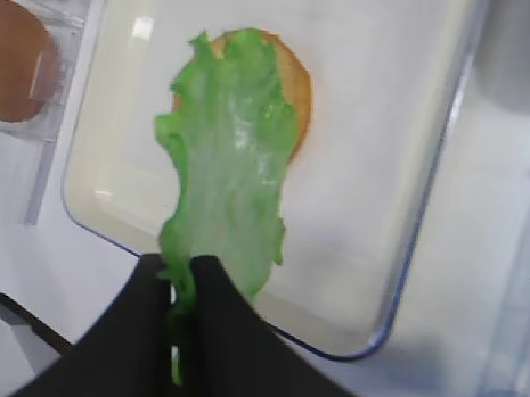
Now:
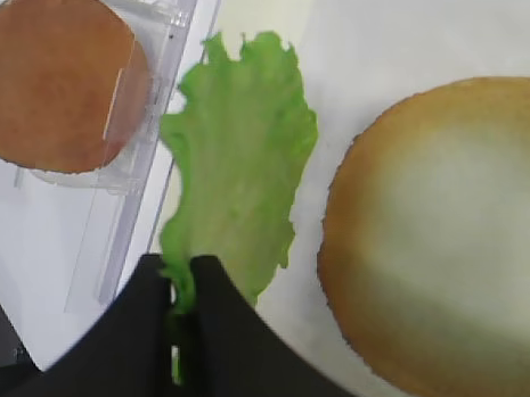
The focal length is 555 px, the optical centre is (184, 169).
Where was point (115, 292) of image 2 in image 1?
[36, 212]
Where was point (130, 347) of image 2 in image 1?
on the gripper
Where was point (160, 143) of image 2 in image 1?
[66, 104]
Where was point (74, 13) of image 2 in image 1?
[10, 14]
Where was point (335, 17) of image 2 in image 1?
[169, 13]
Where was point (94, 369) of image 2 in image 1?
on the gripper
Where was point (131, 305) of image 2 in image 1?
on the gripper
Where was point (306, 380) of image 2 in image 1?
on the gripper
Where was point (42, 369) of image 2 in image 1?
out of view
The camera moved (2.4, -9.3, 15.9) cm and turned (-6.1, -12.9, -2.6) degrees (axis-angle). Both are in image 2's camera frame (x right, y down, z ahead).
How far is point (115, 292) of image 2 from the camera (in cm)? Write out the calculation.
Match in image 1: (36, 212)
Lens distortion: small
With the camera's turn undone = (36, 212) rotated by (6.1, 12.9, 2.6) degrees = (164, 148)
Parallax in y = 148 - 292 = -144 px
Pixels from centre = 148 - 169 = -21 px
Depth = (focal length * move down - pixels from centre * move ahead) / parallax = (555 * (-9.3) - (-21) * 15.9) / (-144) = (-5161.5 - (-333.9)) / (-144) = -4827.6 / (-144) = 33.5 cm
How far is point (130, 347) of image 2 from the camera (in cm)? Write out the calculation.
Match in image 1: it moves with the camera, so can't triangulate
Depth by eye ~ 8.0 cm
